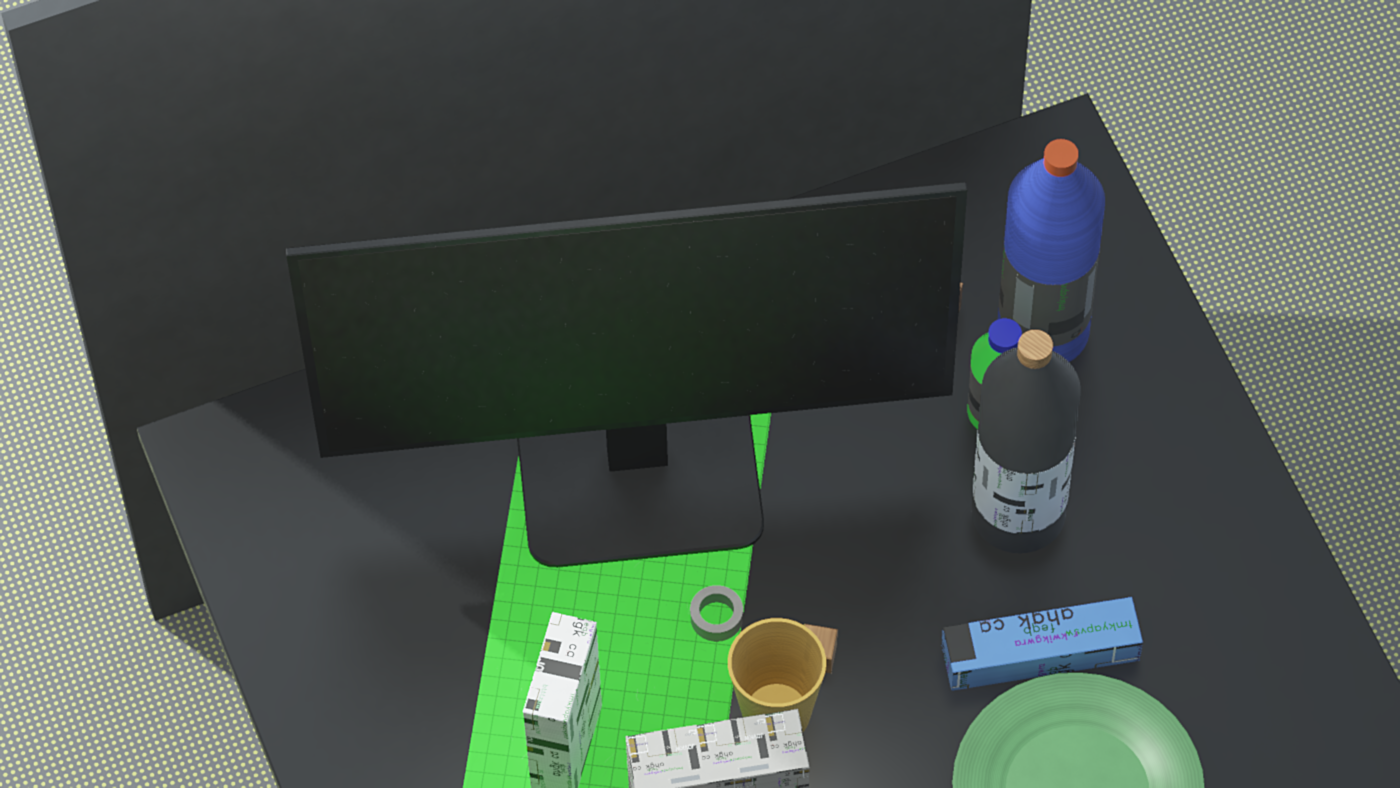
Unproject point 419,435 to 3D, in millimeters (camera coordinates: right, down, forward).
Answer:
(-254, 38, 4312)

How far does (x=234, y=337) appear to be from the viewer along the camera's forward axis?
470.9cm

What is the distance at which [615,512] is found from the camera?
4.411 meters

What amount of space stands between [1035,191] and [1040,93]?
1192 millimetres

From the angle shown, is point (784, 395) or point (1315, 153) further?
point (1315, 153)

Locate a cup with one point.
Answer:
(777, 668)

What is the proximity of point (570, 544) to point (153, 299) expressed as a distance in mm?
508

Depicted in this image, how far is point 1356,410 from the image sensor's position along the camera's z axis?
524.7 cm

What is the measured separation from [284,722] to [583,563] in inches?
12.30

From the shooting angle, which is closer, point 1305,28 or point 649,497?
point 649,497

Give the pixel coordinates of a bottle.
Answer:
[1025, 446]

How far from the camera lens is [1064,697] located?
14.155 feet

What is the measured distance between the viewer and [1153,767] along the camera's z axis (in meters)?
4.285

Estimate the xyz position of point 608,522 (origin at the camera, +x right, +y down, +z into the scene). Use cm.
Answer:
(-8.5, 11.9, 440.6)

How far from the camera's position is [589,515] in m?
4.410

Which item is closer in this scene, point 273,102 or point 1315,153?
point 273,102

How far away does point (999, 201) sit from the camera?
15.046ft

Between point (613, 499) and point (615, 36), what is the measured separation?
449 millimetres

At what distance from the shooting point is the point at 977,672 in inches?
169.56
